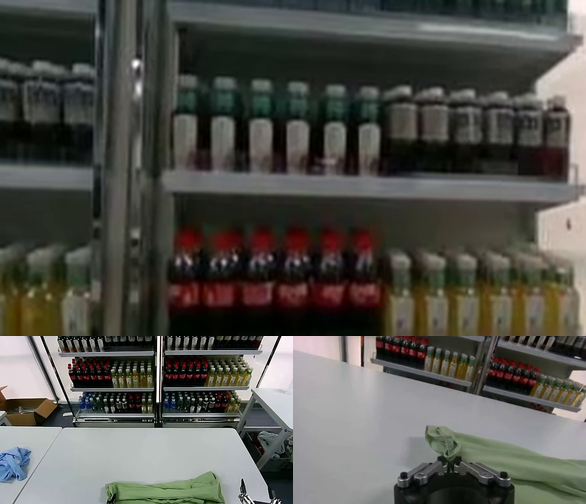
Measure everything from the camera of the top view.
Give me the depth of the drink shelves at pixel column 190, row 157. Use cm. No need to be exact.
approximately 143 cm
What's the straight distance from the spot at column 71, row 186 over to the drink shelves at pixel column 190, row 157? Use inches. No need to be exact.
approximately 9 in
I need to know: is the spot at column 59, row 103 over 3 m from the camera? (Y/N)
N
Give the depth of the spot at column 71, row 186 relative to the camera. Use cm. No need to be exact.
approximately 137 cm
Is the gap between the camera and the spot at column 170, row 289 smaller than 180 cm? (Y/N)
Y
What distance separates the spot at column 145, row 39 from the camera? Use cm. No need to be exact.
approximately 136 cm
